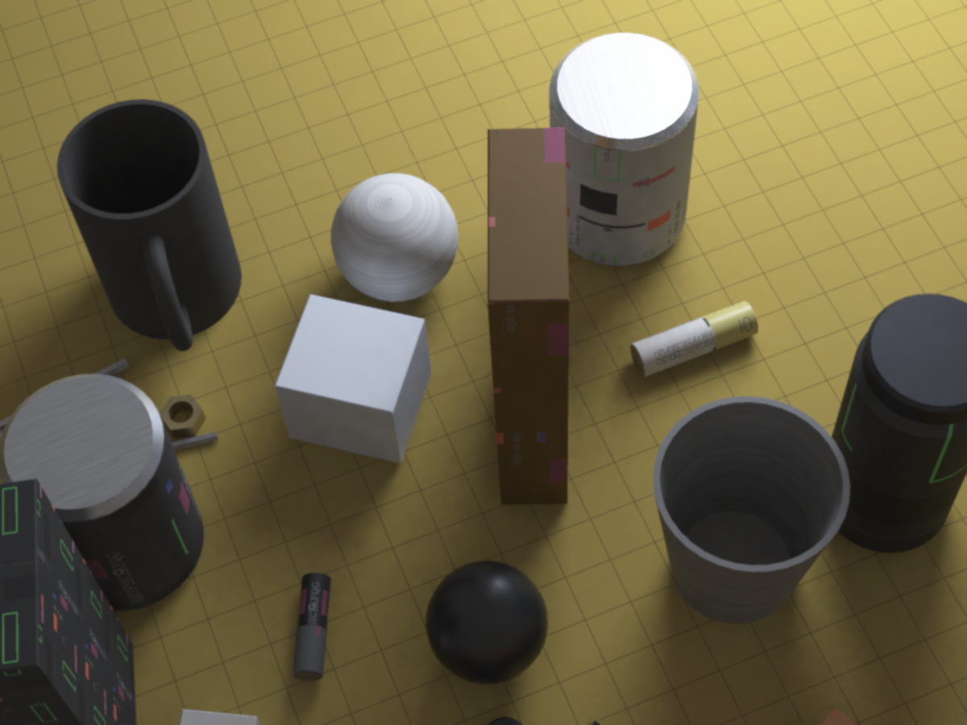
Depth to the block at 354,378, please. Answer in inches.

33.3 inches

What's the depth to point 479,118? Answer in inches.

39.1 inches

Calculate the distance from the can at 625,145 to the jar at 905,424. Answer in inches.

7.9 inches

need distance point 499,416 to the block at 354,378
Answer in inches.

3.6 inches

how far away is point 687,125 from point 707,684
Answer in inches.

10.6 inches

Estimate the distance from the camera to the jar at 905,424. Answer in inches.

29.2 inches

